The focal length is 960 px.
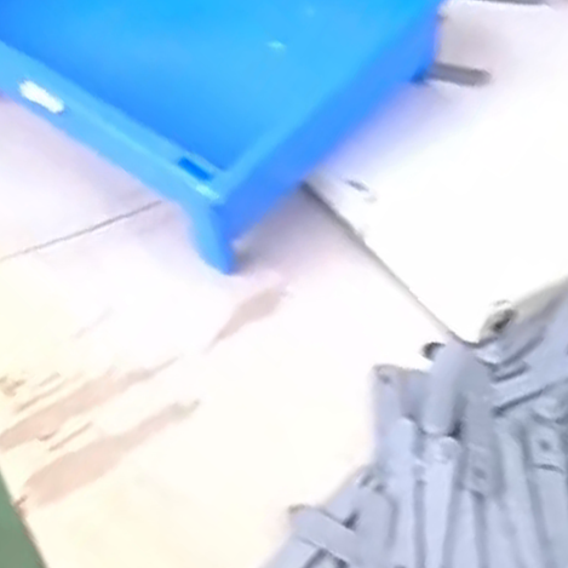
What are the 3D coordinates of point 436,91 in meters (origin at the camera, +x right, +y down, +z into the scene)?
(0.097, -0.123, 0.620)

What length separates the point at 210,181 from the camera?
48.7 centimetres

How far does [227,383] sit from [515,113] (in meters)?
0.263

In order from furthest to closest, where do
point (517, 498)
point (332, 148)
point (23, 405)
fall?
point (332, 148), point (23, 405), point (517, 498)

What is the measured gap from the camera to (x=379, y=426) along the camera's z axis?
0.479 metres

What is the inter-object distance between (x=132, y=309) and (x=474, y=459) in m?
0.202

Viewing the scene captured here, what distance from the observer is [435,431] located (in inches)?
18.57

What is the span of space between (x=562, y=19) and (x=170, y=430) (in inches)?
16.03

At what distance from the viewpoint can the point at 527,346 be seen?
0.510m

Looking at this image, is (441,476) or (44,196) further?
(44,196)

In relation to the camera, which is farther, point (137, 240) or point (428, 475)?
point (137, 240)

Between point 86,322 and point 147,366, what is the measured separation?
49 millimetres

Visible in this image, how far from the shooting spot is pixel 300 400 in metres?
0.501

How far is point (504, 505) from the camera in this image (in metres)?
0.441

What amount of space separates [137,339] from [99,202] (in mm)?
123

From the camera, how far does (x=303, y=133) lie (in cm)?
52.4

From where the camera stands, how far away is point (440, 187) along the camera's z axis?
58.0 cm

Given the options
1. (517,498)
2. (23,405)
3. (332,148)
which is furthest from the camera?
(332,148)

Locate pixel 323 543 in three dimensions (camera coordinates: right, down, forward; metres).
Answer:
(0.018, 0.117, 0.434)

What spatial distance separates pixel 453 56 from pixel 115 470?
14.02 inches

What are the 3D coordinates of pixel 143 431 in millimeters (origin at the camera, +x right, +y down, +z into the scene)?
(-71, 75, 482)

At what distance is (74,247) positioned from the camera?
57.8cm

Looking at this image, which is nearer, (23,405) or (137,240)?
(23,405)
